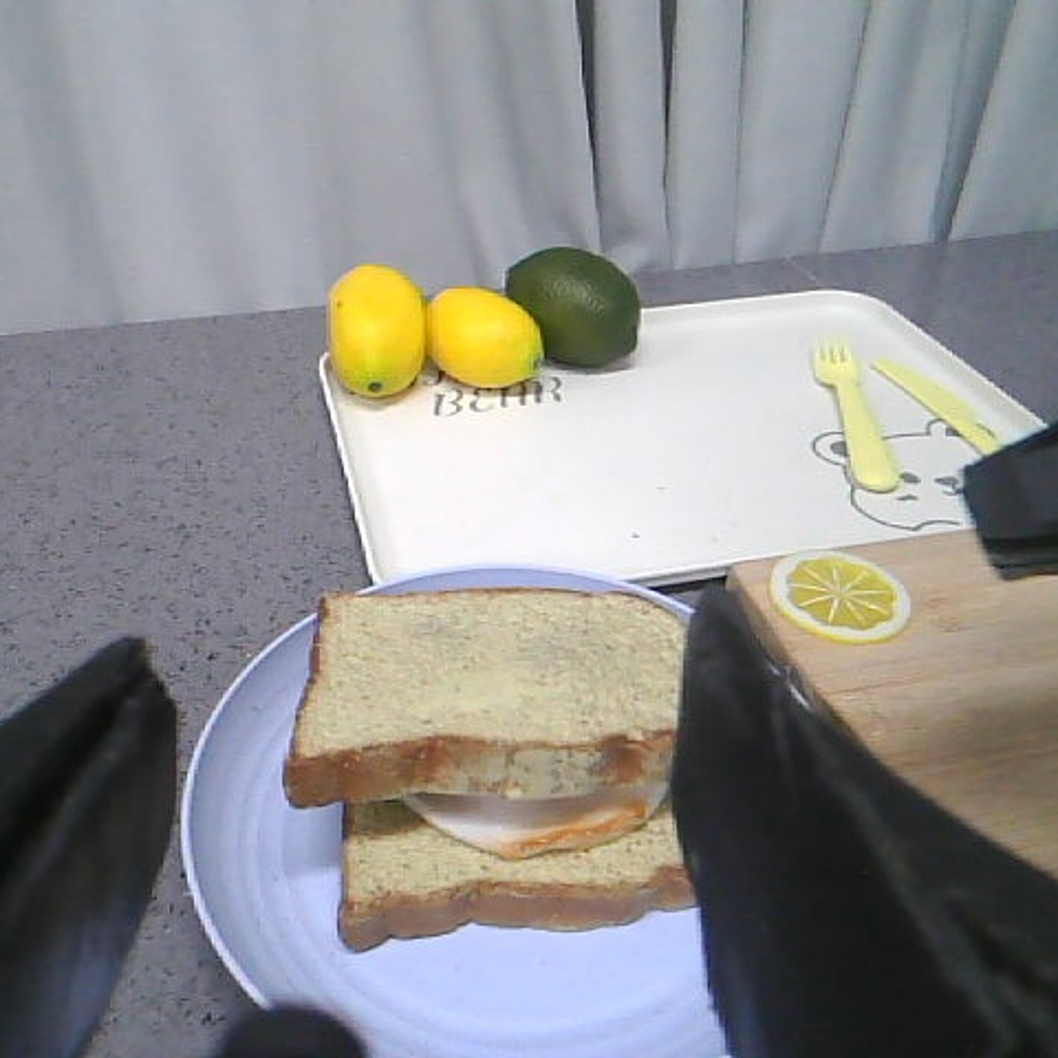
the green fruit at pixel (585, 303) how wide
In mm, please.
60

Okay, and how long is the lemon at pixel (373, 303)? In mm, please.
79

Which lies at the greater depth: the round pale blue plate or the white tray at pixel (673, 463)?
white tray

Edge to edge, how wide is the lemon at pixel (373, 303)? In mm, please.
55

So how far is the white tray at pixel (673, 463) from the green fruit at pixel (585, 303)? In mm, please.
117

